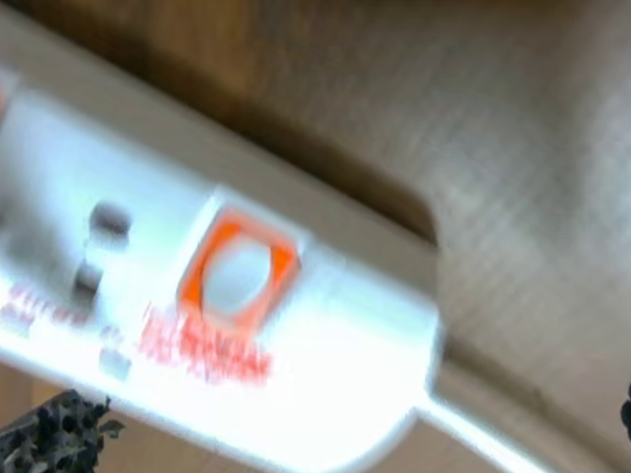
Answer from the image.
Q: Depth to point <116, 345>, please. Measure in inches.
A: Approximately 4.3 inches.
Q: What's the straight distance from point <147, 430> over to point <593, 414>? Measure in inches.
A: They're about 5.4 inches apart.
Q: how about point <623, 98>, is it farther than 2.2 inches from the camera
Return a boolean.
A: True
Q: Tell me: point <172, 9> or point <147, 430>, which is nearer the camera?
A: Point <172, 9> is closer to the camera.
Q: Which is farther out, point <593, 414> or point <402, 134>?
A: Point <593, 414> is farther.
Q: Can you estimate how far point <116, 345> is from point <623, 98>? Measure in inches.
A: About 4.1 inches.
Q: Find the distance between point <211, 205> and the camera. Measure in inches.
A: About 3.5 inches.
